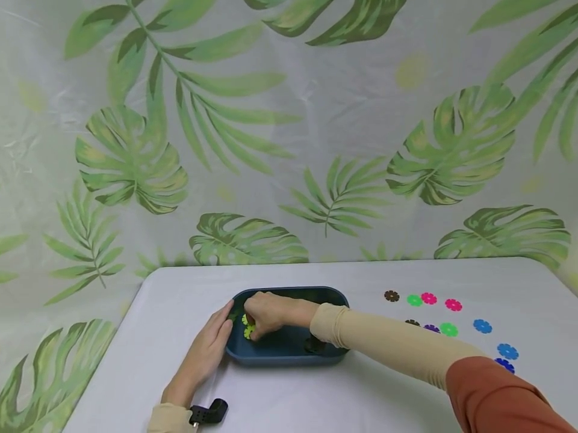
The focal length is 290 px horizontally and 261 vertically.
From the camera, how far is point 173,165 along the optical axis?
58.3 cm

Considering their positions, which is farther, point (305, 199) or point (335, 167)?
point (305, 199)

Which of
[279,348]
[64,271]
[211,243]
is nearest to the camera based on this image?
[64,271]

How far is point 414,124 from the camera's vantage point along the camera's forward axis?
497 mm

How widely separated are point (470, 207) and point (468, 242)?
0.132m

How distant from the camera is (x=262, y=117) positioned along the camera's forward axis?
504 millimetres

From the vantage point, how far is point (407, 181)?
58.3cm

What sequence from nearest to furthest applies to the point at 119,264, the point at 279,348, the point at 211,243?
the point at 279,348 < the point at 119,264 < the point at 211,243

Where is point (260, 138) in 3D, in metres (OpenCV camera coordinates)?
(-0.051, -0.158, 0.529)

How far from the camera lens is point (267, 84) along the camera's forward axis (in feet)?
1.543

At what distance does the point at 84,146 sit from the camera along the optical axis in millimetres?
537

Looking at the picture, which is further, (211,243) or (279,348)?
(211,243)

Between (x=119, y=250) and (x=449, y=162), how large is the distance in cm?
71.0

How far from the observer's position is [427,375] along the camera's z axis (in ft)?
1.172

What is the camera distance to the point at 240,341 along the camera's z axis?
578 mm

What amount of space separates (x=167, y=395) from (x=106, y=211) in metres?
0.396

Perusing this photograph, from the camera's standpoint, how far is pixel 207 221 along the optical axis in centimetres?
68.3

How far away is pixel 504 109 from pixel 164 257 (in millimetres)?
817

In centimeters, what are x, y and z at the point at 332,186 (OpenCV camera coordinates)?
(8.9, -6.8, 59.8)

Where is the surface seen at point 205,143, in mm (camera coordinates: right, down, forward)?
(-157, -154, 548)

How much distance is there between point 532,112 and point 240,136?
491 millimetres

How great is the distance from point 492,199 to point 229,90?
575 mm

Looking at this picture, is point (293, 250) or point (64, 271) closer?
point (64, 271)
